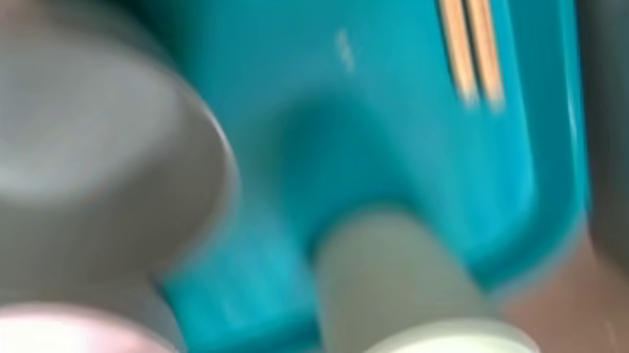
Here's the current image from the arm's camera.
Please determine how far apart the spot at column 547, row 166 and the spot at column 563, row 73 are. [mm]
45 mm
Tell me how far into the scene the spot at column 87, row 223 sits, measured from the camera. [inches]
8.8 in
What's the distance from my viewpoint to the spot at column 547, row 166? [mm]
255 mm
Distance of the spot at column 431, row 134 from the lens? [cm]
24.2 cm
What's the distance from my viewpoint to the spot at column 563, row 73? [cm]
22.5 cm
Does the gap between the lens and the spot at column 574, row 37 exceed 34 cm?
No
